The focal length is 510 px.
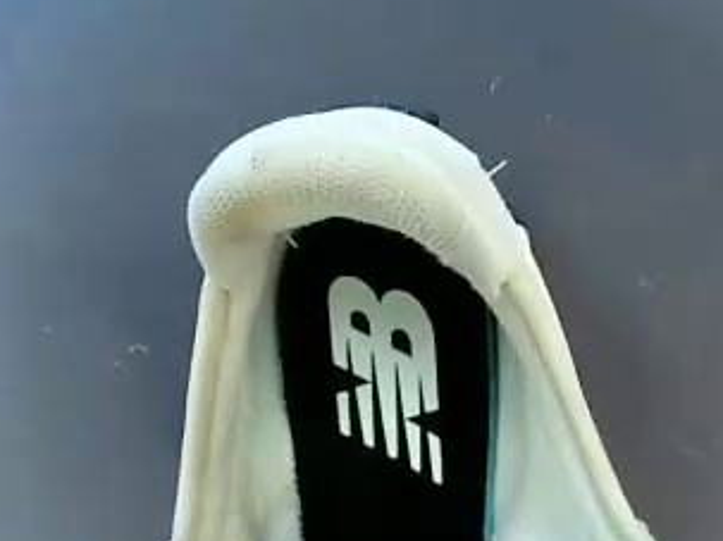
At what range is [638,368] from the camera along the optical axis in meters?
0.17

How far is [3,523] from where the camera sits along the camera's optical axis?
20.0 cm

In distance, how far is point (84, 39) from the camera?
0.22m

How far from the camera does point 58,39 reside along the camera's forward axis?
0.731ft

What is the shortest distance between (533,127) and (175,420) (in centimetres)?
18.0

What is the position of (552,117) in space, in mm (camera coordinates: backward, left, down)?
(-180, -70, -62)

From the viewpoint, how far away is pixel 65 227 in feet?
0.68

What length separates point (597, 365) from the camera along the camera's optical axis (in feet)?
0.55

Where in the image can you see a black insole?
(385, 501)

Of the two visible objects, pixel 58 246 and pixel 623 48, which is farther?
pixel 58 246

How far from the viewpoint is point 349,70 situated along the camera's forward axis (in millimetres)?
193

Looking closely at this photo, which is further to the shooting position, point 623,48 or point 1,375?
point 1,375

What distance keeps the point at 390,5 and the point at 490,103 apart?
6.2 centimetres

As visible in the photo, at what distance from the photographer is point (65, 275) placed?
20.4 cm

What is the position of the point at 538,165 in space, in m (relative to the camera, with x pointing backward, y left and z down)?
(-0.179, -0.064, -0.042)

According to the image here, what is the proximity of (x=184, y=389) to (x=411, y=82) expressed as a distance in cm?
14.9

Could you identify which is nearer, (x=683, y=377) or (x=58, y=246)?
(x=683, y=377)

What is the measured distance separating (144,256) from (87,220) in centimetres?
3.9
